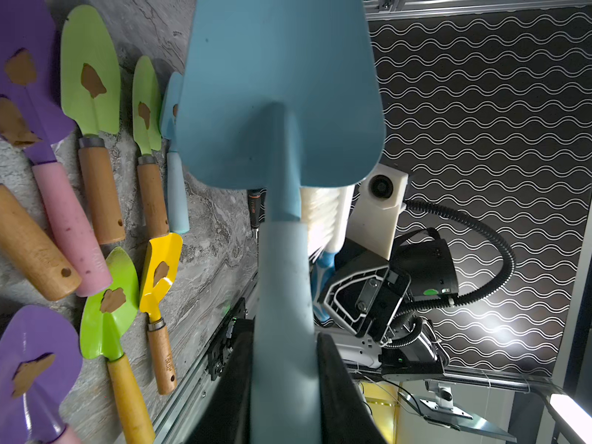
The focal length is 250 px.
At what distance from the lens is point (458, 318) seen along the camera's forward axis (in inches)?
32.61

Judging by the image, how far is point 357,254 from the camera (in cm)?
22.7

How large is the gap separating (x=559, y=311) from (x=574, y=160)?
41.8 cm

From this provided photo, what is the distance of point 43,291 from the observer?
16.9cm

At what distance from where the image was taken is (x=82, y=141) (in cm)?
20.3

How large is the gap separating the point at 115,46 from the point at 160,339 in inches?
12.30

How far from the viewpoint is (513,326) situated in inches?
31.76

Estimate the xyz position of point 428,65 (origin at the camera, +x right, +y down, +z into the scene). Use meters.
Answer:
(0.378, -0.420, 0.701)

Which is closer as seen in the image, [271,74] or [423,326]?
[271,74]

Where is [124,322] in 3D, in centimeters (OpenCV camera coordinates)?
(-18.9, 10.3, 27.3)

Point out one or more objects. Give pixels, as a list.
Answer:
- light-blue hand trowel (279, 97)

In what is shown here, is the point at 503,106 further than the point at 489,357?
No

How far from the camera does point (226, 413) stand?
6.3cm

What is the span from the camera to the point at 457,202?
74.9 centimetres

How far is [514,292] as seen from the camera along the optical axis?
0.780 meters

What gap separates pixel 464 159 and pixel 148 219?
809 millimetres

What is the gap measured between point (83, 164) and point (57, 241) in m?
0.063

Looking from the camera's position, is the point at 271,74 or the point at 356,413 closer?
the point at 356,413
